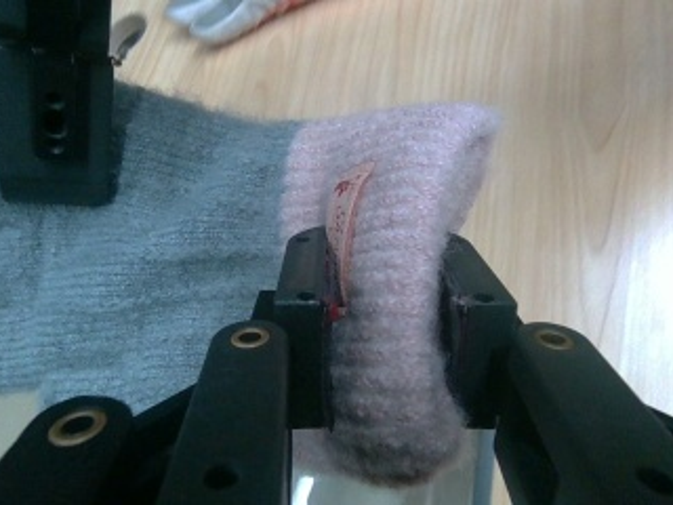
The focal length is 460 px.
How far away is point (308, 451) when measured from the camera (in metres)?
0.093

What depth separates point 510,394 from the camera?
0.073 metres

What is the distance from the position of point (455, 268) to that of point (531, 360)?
0.025m

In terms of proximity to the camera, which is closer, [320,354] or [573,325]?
[320,354]

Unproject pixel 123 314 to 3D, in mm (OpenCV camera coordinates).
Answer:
(-58, 17, 124)

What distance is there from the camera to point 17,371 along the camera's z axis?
0.387 ft

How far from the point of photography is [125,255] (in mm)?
129

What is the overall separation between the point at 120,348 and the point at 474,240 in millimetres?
183

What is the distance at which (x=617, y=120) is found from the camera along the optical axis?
0.795ft

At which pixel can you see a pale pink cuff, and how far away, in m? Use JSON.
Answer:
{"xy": [392, 316], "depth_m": 0.085}

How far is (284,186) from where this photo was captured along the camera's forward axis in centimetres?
13.4

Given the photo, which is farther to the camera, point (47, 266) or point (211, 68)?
point (211, 68)

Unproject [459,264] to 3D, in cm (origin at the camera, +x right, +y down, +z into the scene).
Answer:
(2.4, 0.2, 9.0)

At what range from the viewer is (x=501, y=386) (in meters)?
0.078

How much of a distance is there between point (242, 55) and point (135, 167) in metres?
0.253

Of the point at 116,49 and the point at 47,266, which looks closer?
the point at 47,266

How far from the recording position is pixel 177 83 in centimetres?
37.0

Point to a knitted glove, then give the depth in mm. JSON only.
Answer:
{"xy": [150, 264], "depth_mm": 128}

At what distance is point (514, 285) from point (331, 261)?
0.162 metres
